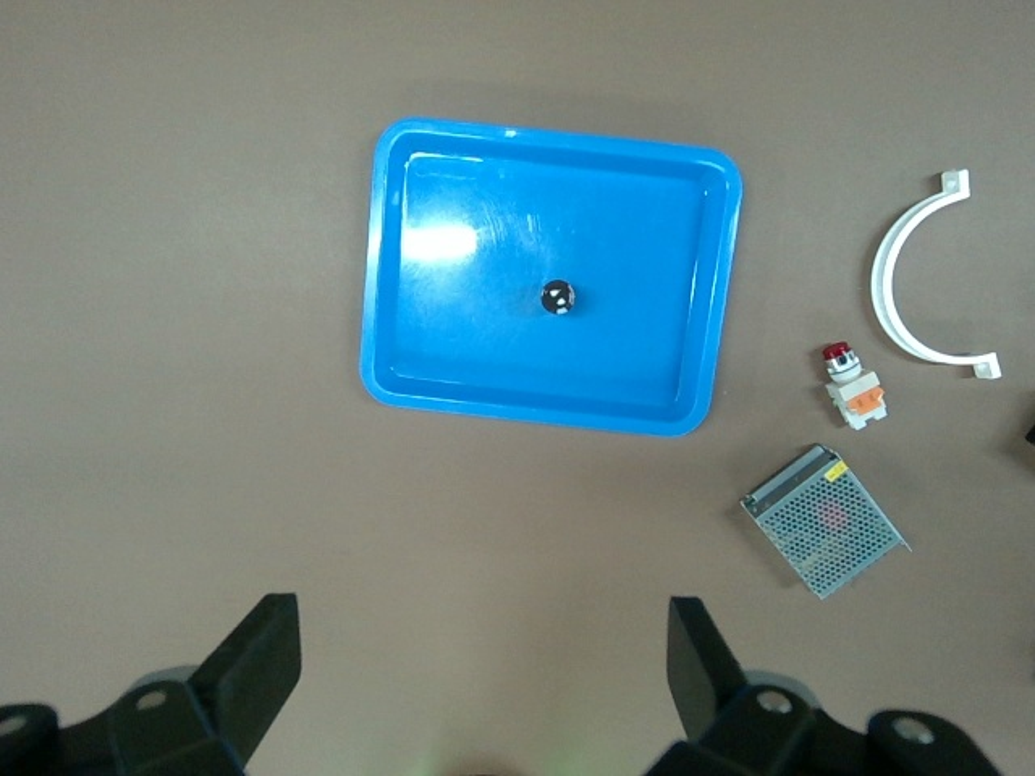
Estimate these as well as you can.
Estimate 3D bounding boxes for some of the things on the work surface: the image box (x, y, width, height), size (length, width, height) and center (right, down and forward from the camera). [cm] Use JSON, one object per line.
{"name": "white toy figure", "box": [823, 341, 65, 89], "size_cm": [8.3, 4.3, 2.9], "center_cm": [31.7, -0.3, 59.5]}
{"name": "metal power supply", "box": [741, 445, 168, 153], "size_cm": [12.3, 9.9, 3.8], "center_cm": [29.5, 12.9, 61.0]}
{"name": "blue plastic tray", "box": [361, 120, 381, 316], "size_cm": [32.9, 26.1, 3.9], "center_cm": [2.6, -9.9, 58.4]}

